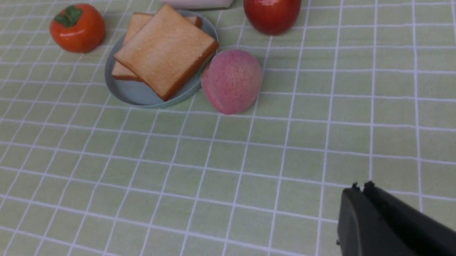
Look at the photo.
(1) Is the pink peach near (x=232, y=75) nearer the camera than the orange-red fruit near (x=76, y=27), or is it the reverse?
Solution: The pink peach.
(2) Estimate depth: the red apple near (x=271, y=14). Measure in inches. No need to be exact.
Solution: 17 inches.
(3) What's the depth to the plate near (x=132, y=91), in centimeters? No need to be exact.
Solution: 50 centimeters.
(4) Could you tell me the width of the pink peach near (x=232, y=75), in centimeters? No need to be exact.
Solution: 8 centimeters.
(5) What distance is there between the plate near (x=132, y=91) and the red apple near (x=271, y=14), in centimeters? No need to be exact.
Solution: 24 centimeters.
